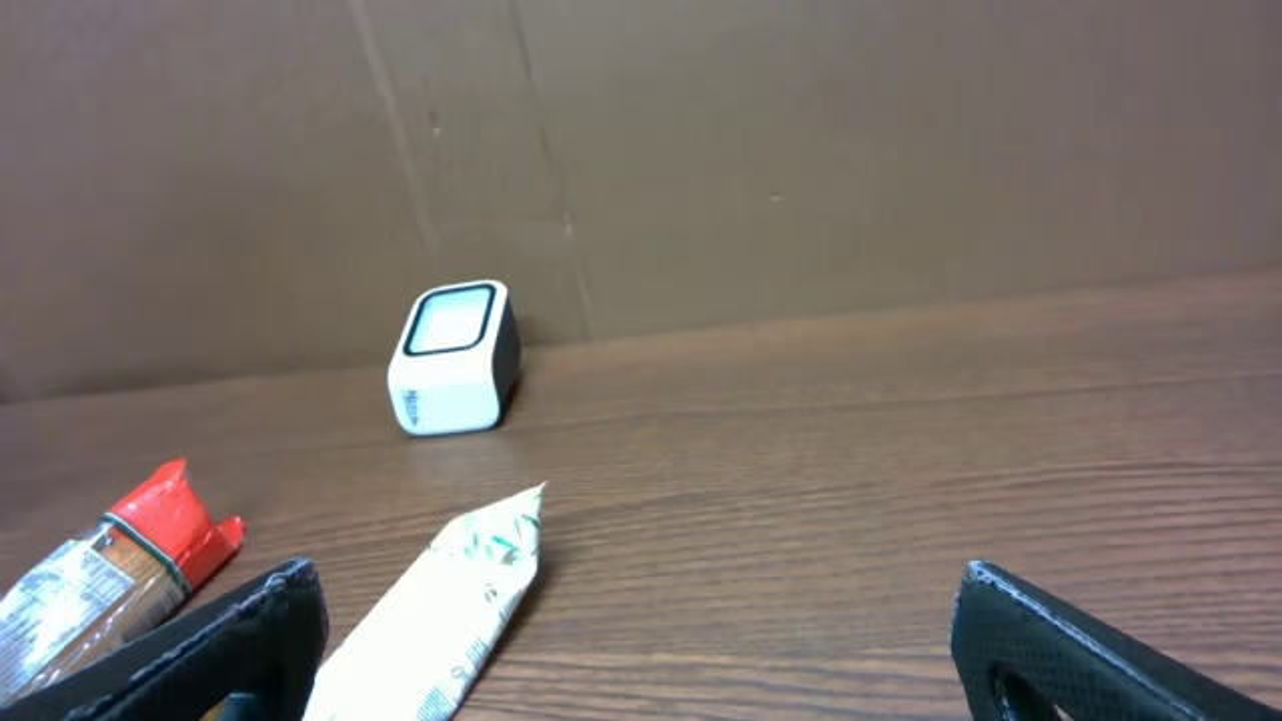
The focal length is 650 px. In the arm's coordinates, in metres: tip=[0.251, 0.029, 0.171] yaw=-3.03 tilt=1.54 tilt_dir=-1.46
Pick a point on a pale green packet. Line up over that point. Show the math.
Pale green packet: pixel (397, 673)
Spot straight below the gripper: below the picture
Gap right in the picture ≈ -0.133 m
Gap up in the picture ≈ 0.120 m
Picture right, in the arm's axes = (cos(yaw), sin(yaw)) = (cos(-3.03), sin(-3.03)) = (-0.994, -0.111)
Picture up, in the arm's axes = (-sin(yaw), cos(yaw)) = (0.111, -0.994)
Move = gap right × picture right + gap up × picture up = -0.133 × (-0.994, -0.111) + 0.120 × (0.111, -0.994) = (0.146, -0.105) m
Goal = tip + move = (0.251, 0.029) + (0.146, -0.105) = (0.397, -0.076) m
Length of the move = √(0.146² + (-0.105)²) = 0.180 m
Lined up already (within 0.02 m)? 0.180 ≥ 0.02, so no
